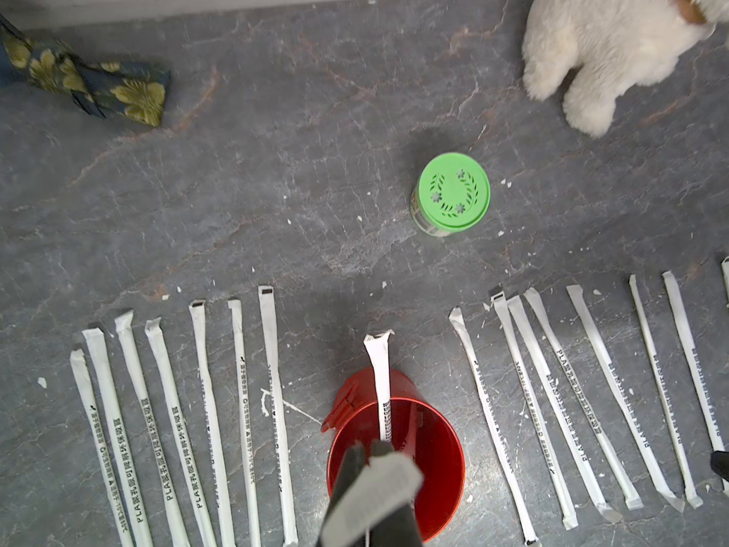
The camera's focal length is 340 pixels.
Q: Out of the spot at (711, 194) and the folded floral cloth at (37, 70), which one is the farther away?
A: The farther one is the spot at (711, 194).
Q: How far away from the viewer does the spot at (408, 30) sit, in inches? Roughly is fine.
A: Roughly 15 inches.
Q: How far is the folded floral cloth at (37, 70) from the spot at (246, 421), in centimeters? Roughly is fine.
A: 35 centimeters
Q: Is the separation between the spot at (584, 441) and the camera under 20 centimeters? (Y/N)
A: N.
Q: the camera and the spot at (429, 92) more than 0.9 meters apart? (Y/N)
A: N.
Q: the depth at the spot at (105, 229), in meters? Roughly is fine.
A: The camera is 0.34 meters from the spot at (105, 229).
